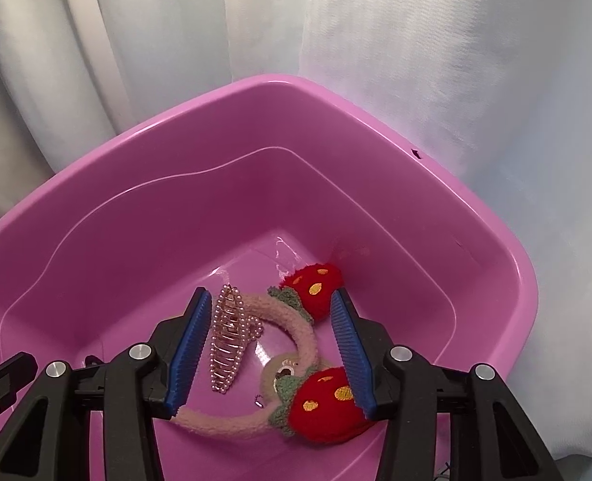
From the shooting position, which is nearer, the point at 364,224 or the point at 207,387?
the point at 364,224

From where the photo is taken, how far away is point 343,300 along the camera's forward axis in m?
0.109

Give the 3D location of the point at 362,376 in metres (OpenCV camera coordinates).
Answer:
(0.020, 0.039, 0.078)

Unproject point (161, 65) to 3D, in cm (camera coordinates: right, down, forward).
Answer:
(-15.2, -20.2, 26.9)

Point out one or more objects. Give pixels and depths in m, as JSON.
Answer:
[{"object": "plush headband", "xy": [308, 333], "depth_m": 0.237}]

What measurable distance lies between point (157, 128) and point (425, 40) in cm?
18.0

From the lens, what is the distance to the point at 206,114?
7.82 inches

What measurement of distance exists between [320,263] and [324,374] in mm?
147

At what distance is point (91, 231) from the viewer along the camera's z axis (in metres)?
0.195

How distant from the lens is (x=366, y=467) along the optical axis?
100mm

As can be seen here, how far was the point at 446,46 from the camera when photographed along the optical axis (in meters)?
0.101

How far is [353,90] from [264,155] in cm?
10.9

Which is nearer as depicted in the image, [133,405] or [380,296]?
[133,405]

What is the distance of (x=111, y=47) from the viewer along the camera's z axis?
8.65 inches

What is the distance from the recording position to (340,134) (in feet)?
0.645

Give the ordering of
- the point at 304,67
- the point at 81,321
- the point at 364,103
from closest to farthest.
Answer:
the point at 364,103 < the point at 304,67 < the point at 81,321

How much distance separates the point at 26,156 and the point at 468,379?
501 millimetres

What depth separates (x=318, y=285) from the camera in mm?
279
